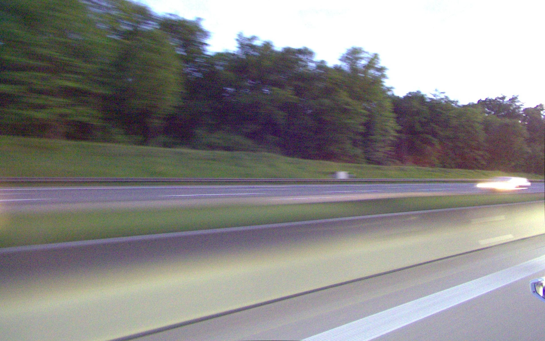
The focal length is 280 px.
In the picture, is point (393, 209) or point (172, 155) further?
point (172, 155)

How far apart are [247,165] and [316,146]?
56.4 ft

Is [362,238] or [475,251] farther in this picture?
[475,251]

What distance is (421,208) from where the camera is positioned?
574 centimetres

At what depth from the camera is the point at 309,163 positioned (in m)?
41.6

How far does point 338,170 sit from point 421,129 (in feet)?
125

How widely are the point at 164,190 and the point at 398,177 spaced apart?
128ft

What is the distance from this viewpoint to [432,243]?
512cm

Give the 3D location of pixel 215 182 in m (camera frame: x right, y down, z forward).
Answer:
(-6.12, 0.93, 28.96)

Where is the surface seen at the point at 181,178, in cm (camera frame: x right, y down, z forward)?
(-892, 59, 2689)

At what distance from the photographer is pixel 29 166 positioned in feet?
74.8

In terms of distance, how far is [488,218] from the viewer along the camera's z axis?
20.2 ft

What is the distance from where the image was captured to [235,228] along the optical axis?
3456 millimetres

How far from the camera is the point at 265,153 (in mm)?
38713

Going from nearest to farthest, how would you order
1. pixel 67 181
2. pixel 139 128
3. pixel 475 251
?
pixel 475 251 → pixel 67 181 → pixel 139 128

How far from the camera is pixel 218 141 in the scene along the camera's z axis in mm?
40839

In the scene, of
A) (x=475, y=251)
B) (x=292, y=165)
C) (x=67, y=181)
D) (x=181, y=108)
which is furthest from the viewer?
(x=181, y=108)

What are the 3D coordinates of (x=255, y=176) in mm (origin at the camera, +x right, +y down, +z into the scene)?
(-2185, 484, 32284)

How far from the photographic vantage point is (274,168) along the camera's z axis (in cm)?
3585

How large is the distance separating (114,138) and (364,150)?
173ft

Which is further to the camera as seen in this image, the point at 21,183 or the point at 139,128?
the point at 139,128

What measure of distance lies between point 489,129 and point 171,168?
83.1 metres

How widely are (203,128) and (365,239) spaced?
39.9 metres
